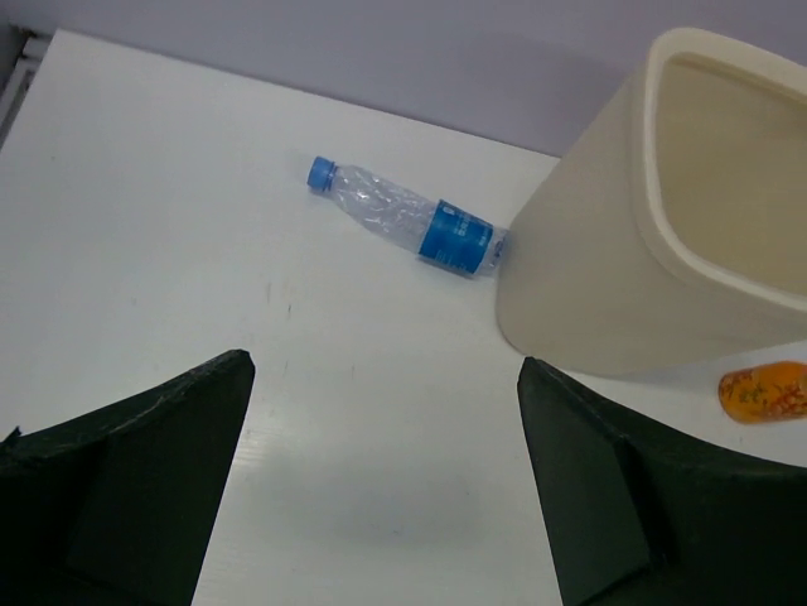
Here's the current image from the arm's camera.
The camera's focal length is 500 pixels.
I need the actual distance from the blue-capped bottle @ (441, 232) to the small orange bottle @ (769, 392), not the on-screen one.
[1] 0.187 m
[2] 0.386 m
-> 2
Grasp planning: width of the blue-capped bottle @ (441, 232)?
[1] 0.056 m
[2] 0.028 m
-> 1
I'd like the real length of the blue-capped bottle @ (441, 232), please.
[1] 0.064 m
[2] 0.117 m
[3] 0.214 m
-> 3
